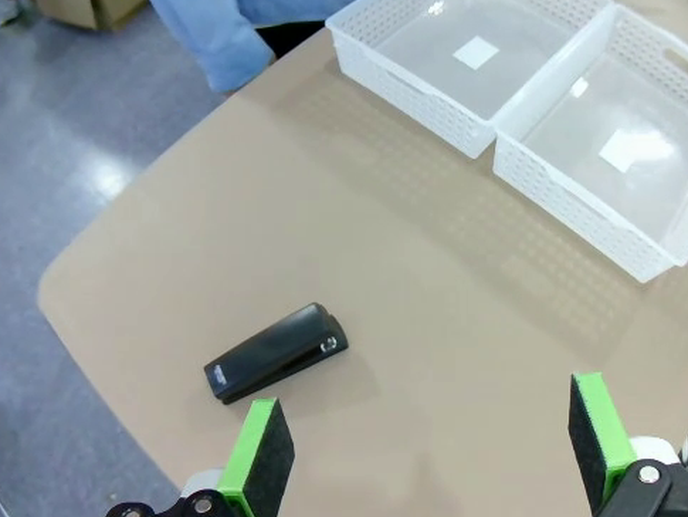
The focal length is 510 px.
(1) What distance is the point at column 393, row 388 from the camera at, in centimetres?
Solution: Around 42.8 centimetres.
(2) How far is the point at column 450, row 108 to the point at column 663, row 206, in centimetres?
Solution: Around 25.9 centimetres.
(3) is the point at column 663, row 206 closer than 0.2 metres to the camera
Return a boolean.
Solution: False
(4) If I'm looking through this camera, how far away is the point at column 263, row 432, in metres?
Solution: Around 0.120 metres.
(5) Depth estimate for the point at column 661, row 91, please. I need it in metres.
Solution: Around 0.544 metres.
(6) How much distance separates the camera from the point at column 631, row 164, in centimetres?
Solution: Around 50.4 centimetres.
